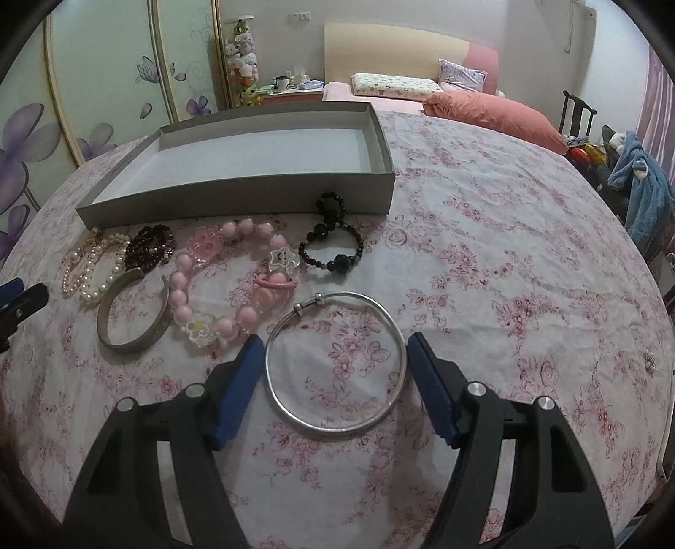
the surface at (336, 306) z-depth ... 0.139 m
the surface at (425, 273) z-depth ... 0.152 m
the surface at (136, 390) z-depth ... 0.103 m
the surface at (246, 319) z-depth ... 0.127 m
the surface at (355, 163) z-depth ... 0.235 m
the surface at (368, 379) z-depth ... 0.114 m
